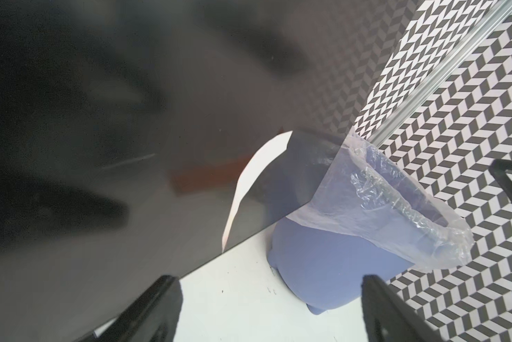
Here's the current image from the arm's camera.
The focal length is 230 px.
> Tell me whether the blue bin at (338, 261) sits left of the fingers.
No
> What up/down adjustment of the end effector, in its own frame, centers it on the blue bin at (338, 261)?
0.233 meters down
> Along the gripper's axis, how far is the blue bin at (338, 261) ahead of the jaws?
0.189 meters
